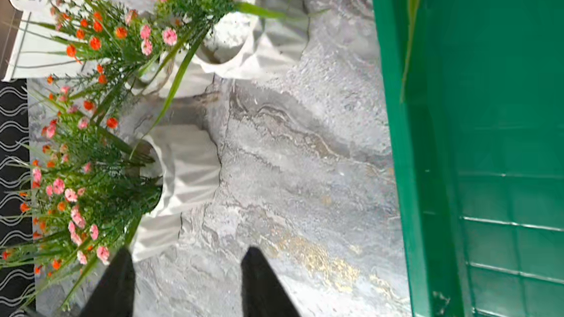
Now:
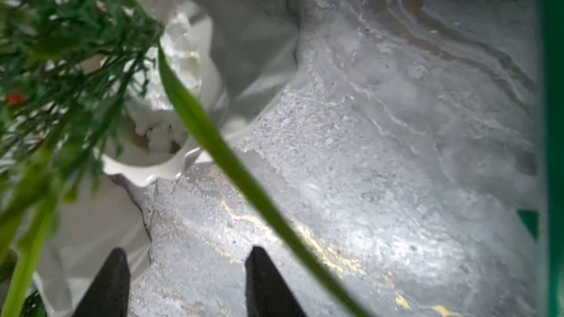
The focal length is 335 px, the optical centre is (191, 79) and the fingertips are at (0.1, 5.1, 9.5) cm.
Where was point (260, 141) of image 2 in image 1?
[289, 84]
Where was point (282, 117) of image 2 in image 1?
[301, 68]
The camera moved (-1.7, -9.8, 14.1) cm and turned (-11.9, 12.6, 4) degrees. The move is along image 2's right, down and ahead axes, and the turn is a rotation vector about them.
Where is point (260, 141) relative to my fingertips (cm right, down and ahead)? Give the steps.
Same point in image 1: (289, 84)
Lens distortion: small
Without the rotation = (289, 84) rotated by (11.9, -12.6, -4) degrees = (211, 10)
Disparity in y = 10 - 141 = -131 px
Pixels from centre = 10 - 79 = -69 px
Depth = (focal length * move down - pixels from centre * move ahead) / disparity = (335 * (-9.8) - (-69) * 14.1) / (-131) = (-3283 - (-972.9)) / (-131) = -2310.1 / (-131) = 17.6 cm
Right of the camera ≈ 3.6 cm
Down from the camera ≈ 3.0 cm
From the fingertips = (right, down, depth) - fingertips = (3.6, 3.0, 17.6) - (0.1, 5.1, 9.5) = (3.5, -2.1, 8.1) cm
Is that point where the fingertips would close? no
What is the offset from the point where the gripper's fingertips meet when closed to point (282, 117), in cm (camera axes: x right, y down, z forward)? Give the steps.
Same point in image 1: (301, 68)
Lens distortion: small
Without the rotation = (301, 68) rotated by (11.9, -12.6, -4) degrees = (222, -6)
Disparity in y = -6 - 117 = -123 px
Pixels from centre = -6 - 79 = -85 px
Depth = (focal length * move down - pixels from centre * move ahead) / disparity = (335 * (-9.8) - (-85) * 14.1) / (-123) = (-3283 - (-1198.5)) / (-123) = -2084.5 / (-123) = 16.9 cm
Right of the camera = (x - centre x) * depth / focal length = (282 - 191) * 16.9 / 335 = 4.6 cm
Down from the camera = (y - centre y) * depth / focal length = (117 - 79) * 16.9 / 335 = 1.9 cm
From the fingertips = (right, down, depth) - fingertips = (4.6, 1.9, 16.9) - (0.1, 5.1, 9.5) = (4.5, -3.2, 7.4) cm
Is that point where the fingertips would close? no
